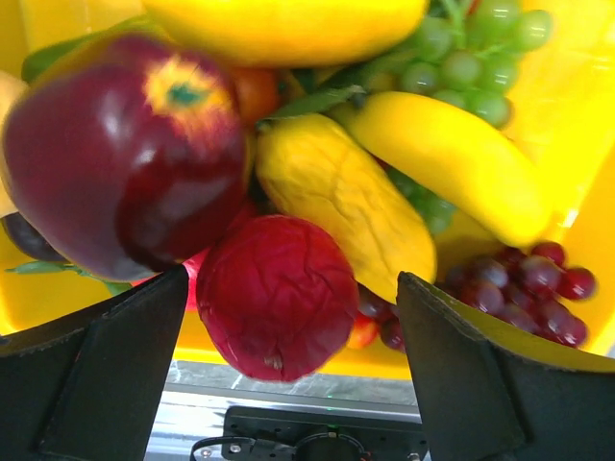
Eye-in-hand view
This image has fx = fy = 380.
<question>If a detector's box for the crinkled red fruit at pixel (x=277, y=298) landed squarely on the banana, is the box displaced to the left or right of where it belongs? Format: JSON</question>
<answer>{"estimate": "right"}</answer>
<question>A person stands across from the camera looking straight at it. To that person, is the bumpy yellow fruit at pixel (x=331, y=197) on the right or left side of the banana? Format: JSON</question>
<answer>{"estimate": "right"}</answer>
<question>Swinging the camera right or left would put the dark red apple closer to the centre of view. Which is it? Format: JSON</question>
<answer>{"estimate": "left"}</answer>
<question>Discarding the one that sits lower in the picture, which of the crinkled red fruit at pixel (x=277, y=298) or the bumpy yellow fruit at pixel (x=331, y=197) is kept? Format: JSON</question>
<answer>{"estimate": "the bumpy yellow fruit"}</answer>
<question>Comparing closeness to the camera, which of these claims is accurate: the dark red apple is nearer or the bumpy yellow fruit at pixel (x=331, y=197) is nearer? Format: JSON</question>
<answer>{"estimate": "the dark red apple is nearer"}</answer>
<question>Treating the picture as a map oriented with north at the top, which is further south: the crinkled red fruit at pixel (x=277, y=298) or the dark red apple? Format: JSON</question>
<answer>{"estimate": "the crinkled red fruit"}</answer>
